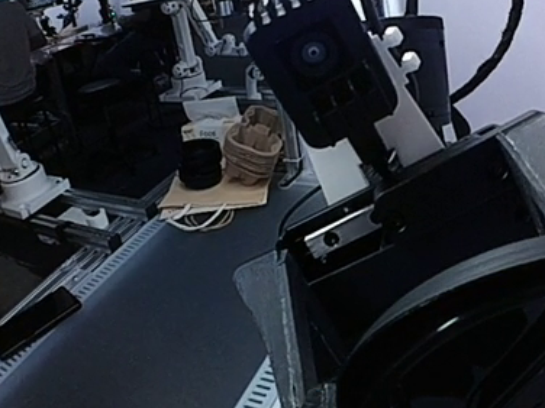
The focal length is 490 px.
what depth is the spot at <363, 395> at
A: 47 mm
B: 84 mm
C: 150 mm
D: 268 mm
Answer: B: 84 mm
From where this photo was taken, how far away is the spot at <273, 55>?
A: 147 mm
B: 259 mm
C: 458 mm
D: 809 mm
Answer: A: 147 mm
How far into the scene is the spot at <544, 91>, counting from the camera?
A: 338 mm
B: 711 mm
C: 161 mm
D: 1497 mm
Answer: B: 711 mm
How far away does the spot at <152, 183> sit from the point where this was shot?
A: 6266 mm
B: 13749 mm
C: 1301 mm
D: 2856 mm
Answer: D: 2856 mm
